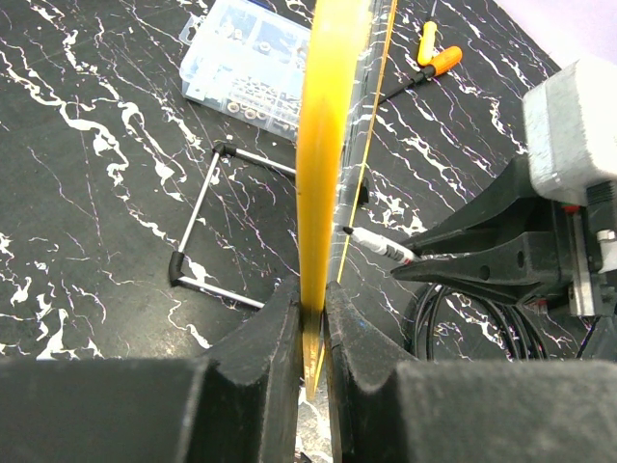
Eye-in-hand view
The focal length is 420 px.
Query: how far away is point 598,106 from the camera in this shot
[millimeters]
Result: Point 598,106 is at a depth of 125 mm.
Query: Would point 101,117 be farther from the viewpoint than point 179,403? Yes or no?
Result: yes
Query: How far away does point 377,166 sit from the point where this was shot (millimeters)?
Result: Along the camera's viewing axis, point 377,166 is 495 mm out.
